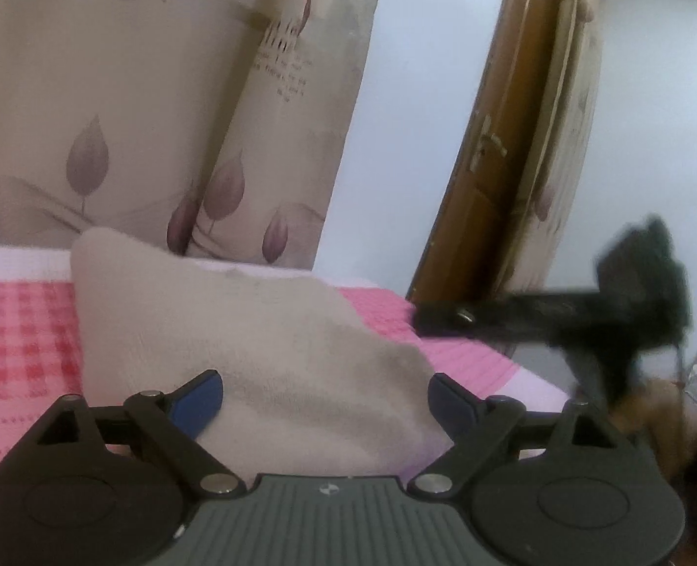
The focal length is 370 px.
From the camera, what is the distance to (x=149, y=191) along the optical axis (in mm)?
392

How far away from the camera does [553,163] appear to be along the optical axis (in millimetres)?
1129

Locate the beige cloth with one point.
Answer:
(254, 335)

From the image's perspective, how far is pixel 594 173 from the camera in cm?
129.8

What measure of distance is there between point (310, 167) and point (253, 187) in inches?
4.83

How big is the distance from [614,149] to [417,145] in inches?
45.64

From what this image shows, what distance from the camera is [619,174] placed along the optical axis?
1.221 metres

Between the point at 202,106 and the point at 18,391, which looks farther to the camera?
the point at 202,106

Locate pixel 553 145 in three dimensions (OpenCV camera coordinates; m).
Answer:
(0.749, -0.504, 1.122)

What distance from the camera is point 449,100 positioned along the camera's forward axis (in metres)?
0.777

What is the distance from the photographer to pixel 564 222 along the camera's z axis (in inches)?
53.54

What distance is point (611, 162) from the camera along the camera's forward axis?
1.241m

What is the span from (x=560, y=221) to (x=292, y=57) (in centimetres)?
131.8

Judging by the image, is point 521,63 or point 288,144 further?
point 521,63

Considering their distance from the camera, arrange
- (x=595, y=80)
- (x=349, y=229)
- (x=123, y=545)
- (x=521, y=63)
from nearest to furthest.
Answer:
(x=123, y=545) → (x=349, y=229) → (x=521, y=63) → (x=595, y=80)

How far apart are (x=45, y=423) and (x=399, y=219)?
2.591 feet

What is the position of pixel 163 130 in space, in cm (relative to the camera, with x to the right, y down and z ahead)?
(-21.6, -18.6, 37.3)

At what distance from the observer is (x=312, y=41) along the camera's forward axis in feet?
1.445
